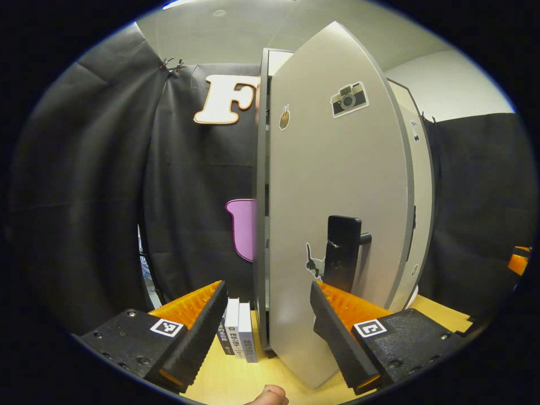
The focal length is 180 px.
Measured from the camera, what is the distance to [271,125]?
1.028 ft

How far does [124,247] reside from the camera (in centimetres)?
40.7

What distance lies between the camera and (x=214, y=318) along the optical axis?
0.09 m

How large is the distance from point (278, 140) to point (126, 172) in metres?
0.48

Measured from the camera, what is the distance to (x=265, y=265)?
0.32m

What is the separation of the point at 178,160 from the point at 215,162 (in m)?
0.14

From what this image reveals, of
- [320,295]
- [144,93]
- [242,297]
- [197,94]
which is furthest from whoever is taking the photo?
[242,297]

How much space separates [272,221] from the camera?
12.31 inches

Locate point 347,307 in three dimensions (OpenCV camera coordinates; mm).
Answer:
(51, 78, 91)

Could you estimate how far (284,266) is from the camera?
0.906 ft

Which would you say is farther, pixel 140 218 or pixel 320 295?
pixel 140 218

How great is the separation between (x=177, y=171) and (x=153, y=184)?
0.10 m

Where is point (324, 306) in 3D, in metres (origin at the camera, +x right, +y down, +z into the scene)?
(0.037, 0.079, 0.097)

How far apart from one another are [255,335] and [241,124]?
793 millimetres

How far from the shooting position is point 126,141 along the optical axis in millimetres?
397

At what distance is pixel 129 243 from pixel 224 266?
375 mm

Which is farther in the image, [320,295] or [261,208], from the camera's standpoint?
[261,208]

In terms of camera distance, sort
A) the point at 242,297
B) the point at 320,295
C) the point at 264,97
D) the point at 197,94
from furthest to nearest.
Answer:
the point at 242,297 → the point at 197,94 → the point at 264,97 → the point at 320,295

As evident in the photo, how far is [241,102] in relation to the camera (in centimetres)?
60.1

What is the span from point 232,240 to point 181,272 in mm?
264

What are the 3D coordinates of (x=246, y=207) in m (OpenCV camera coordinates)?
(-0.085, 0.022, 0.648)

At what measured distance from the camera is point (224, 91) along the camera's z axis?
585 mm

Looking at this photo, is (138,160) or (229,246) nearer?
(138,160)
